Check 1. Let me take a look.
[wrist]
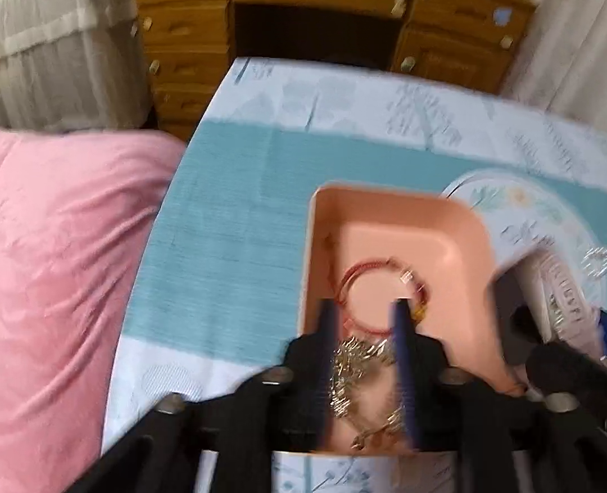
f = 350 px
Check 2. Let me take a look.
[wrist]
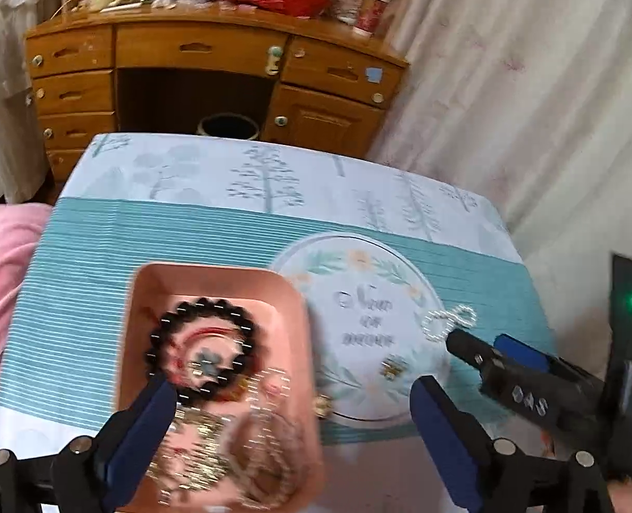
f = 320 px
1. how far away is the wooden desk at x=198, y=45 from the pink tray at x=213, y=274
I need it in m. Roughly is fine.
0.79m
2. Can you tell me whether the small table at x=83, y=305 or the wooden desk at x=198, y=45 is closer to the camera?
the small table
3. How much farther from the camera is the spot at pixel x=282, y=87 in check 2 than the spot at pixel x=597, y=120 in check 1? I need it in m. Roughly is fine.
0.35m
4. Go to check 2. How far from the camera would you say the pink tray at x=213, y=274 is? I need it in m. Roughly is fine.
0.23m
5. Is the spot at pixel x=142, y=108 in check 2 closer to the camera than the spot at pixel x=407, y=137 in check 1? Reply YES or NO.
NO
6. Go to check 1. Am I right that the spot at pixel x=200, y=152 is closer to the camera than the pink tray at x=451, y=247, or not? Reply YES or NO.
NO
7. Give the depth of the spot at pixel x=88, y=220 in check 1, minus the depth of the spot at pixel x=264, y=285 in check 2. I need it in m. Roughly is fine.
0.17m
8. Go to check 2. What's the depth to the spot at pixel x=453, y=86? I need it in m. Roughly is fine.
0.61m
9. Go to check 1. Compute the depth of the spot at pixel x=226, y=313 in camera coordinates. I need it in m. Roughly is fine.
0.24m
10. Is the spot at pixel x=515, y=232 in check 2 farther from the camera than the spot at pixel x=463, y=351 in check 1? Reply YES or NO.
YES
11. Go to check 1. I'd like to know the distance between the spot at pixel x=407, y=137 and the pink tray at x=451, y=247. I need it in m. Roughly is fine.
0.14m
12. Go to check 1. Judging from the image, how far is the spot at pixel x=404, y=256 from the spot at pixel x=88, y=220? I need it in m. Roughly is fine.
0.42m
